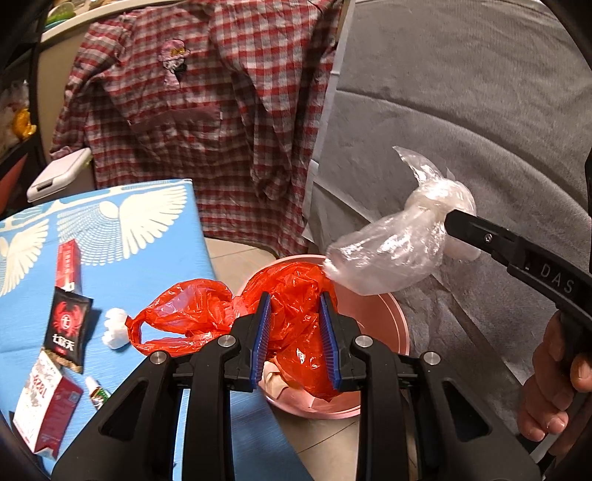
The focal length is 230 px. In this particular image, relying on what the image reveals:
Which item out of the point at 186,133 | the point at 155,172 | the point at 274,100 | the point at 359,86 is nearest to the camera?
the point at 359,86

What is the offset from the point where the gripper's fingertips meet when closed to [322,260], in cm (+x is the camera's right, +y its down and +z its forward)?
(4.2, -0.3, 23.7)

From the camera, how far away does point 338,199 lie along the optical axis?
40.2 centimetres

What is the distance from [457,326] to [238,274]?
1.899 ft

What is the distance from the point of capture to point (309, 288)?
11.9 cm

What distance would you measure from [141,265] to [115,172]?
0.566 meters

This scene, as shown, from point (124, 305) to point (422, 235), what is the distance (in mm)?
285

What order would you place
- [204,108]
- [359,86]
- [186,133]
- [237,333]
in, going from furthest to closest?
[186,133], [204,108], [359,86], [237,333]

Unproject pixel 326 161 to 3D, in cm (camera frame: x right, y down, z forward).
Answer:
(5.6, -15.0, 40.9)

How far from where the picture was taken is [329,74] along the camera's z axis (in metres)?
0.351

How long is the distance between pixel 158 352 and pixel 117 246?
11.04 inches

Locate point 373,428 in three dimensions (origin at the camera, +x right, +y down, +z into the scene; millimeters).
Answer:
(19, 47, 40)

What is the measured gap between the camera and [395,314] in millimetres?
312

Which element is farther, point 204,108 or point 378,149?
point 204,108

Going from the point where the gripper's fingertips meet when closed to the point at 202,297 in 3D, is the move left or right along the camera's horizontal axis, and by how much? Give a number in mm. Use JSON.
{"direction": "left", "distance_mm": 57}

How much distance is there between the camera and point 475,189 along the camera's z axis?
19.1 cm

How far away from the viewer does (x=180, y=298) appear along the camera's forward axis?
12.6 cm

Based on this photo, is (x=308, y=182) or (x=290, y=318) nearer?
(x=290, y=318)

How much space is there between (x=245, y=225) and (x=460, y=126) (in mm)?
622

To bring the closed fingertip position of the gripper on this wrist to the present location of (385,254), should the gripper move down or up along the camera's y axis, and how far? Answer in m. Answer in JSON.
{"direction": "up", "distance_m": 0.028}

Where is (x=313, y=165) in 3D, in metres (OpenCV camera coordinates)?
(0.035, -0.154, 0.444)

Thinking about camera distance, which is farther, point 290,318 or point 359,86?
point 359,86

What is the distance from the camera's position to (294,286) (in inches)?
4.74

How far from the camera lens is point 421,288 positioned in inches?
11.22

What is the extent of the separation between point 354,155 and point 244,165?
13.44 inches

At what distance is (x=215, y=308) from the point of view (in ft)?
0.414

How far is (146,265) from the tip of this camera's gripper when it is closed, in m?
0.216
